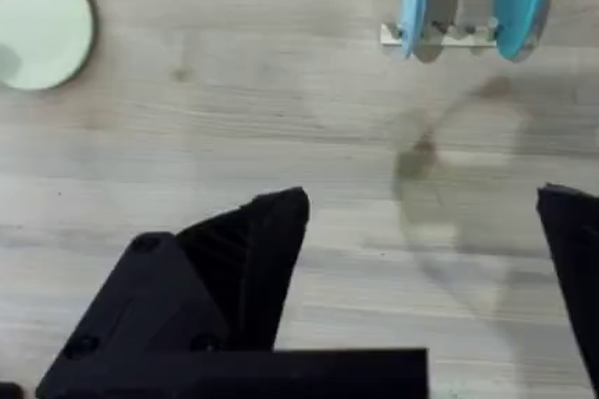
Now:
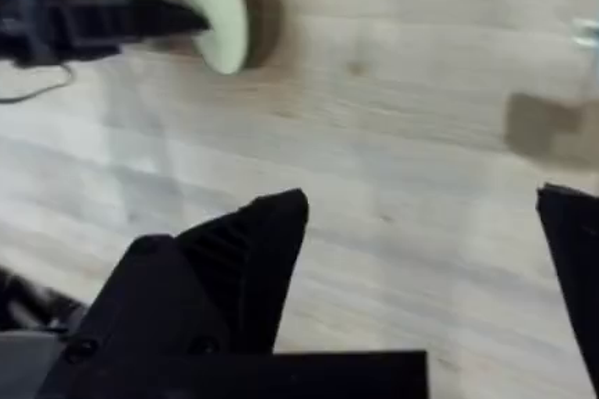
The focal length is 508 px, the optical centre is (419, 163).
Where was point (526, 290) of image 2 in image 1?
[355, 269]
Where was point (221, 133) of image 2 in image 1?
[12, 154]
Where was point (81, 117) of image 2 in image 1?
out of view
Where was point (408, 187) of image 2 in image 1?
[237, 186]
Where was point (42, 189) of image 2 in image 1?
out of view
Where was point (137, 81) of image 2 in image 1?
out of view
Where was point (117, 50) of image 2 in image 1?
out of view
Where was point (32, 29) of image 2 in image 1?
out of view
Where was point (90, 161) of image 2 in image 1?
out of view
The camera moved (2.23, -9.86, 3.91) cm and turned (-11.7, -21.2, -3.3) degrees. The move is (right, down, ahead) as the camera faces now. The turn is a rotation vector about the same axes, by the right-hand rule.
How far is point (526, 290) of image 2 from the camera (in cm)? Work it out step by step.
Same point in image 1: (355, 269)
Lens distortion: small
Without the rotation = (355, 269) rotated by (11.7, 21.2, 3.3) degrees = (543, 165)
Disparity in y = 165 − 290 = -125 px
Pixels from centre = 165 − 163 = 2 px
Depth = (focal length × move down − pixels from centre × move ahead) / disparity = (508 × (-9.86) − 2 × 3.91) / (-125) = (-5008.88 − 7.82) / (-125) = -5016.7 / (-125) = 40.1 cm
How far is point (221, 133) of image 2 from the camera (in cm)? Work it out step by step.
Same point in image 1: (12, 154)
Lens distortion: small
Without the rotation = (12, 154) rotated by (11.7, 21.2, 3.3) degrees = (257, 44)
Disparity in y = 44 − 133 = -89 px
Pixels from centre = 44 − 163 = -119 px
Depth = (focal length × move down − pixels from centre × move ahead) / disparity = (508 × (-9.86) − (-119) × 3.91) / (-89) = (-5008.88 − (-465.29)) / (-89) = -4543.59 / (-89) = 51.1 cm
